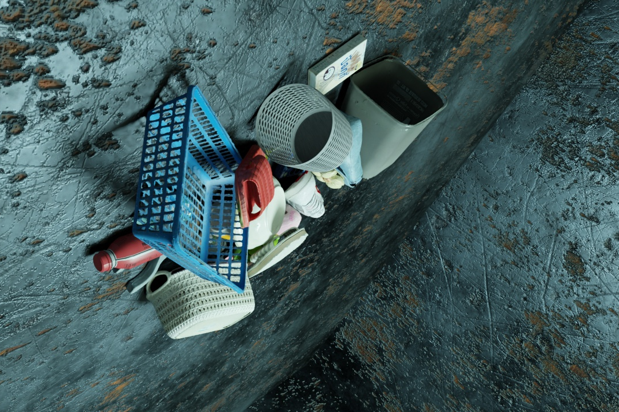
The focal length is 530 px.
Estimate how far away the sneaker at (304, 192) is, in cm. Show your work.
Edge pixels: (301, 175), (318, 217)
Real span across the view ≈ 11.2 cm
Span in pixels = √((318 - 301)² + (217 - 175)²) = 45 px
Distance = focal length · real span / span in pixels = 530 · 11.2 / 45 = 131.9 cm
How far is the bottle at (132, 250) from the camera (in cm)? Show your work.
Edge pixels: (95, 267), (150, 246)
Real span across the view ≈ 11.1 cm
Span in pixels = √((150 - 95)² + (267 - 246)²) = 59 px
Distance = focal length · real span / span in pixels = 530 · 11.1 / 59 = 99.7 cm
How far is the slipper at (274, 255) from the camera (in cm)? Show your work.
Edge pixels: (247, 271), (304, 228)
Real span across the view ≈ 17.1 cm
Span in pixels = √((304 - 247)² + (271 - 228)²) = 71 px
Distance = focal length · real span / span in pixels = 530 · 17.1 / 71 = 127.6 cm
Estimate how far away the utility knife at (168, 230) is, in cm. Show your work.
Edge pixels: (132, 229), (203, 232)
Real span across the view ≈ 13.5 cm
Span in pixels = √((203 - 132)² + (232 - 229)²) = 71 px
Distance = focal length · real span / span in pixels = 530 · 13.5 / 71 = 100.8 cm
